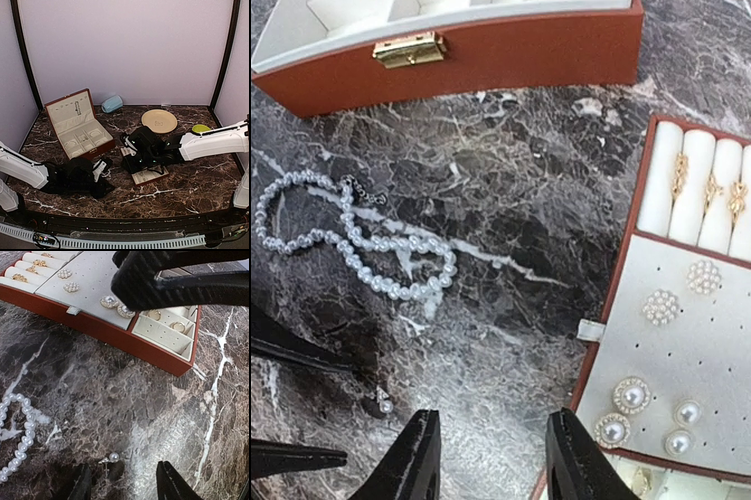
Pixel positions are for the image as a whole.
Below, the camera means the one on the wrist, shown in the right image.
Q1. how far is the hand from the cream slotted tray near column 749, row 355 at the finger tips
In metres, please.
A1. 0.114 m

